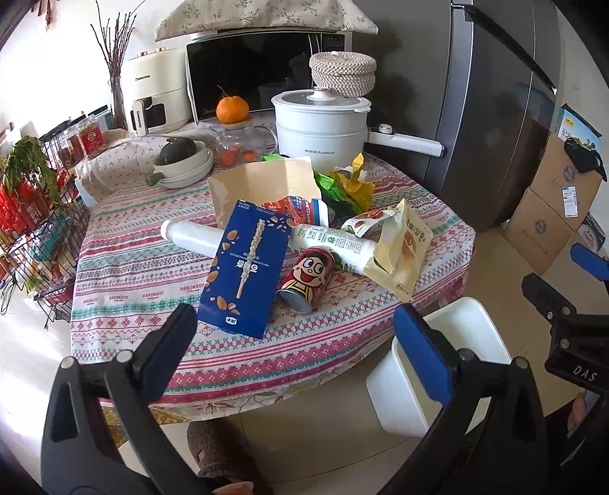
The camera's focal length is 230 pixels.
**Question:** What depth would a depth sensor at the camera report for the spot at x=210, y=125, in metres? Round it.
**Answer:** approximately 0.60 m

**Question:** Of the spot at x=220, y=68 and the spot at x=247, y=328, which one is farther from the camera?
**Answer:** the spot at x=220, y=68

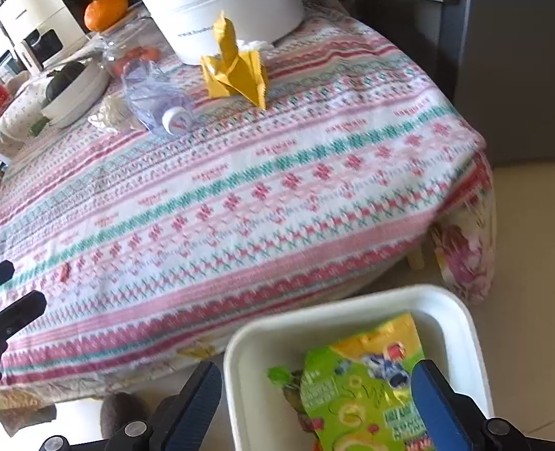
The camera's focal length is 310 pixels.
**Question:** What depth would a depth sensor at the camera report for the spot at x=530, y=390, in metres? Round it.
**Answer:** approximately 0.35 m

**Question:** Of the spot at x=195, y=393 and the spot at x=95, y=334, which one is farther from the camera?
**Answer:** the spot at x=95, y=334

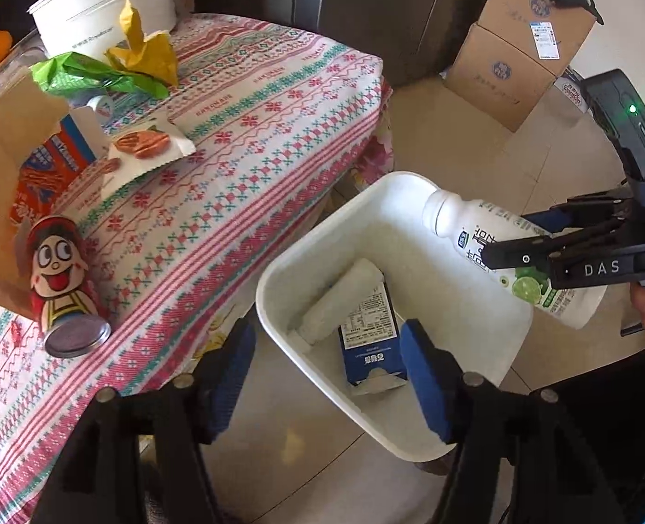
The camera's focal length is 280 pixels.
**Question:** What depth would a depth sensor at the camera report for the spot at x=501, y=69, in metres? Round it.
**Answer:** approximately 0.63 m

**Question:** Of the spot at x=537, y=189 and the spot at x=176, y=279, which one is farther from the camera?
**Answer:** the spot at x=537, y=189

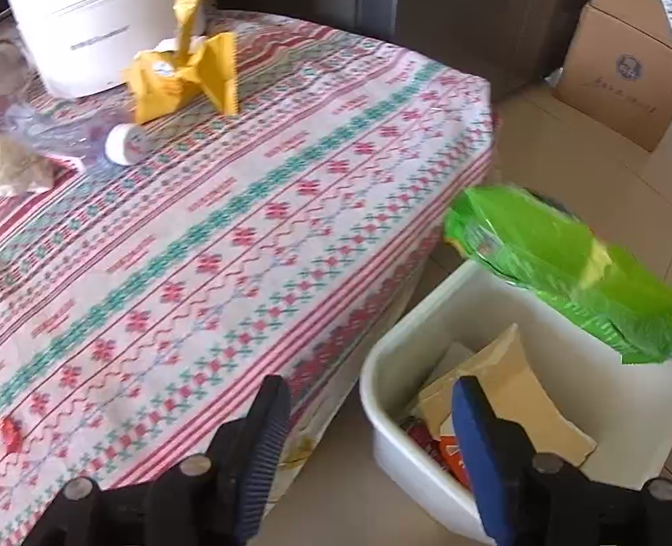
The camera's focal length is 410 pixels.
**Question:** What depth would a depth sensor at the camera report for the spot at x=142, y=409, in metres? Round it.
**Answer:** approximately 0.19 m

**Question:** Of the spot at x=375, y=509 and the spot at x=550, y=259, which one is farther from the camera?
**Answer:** the spot at x=375, y=509

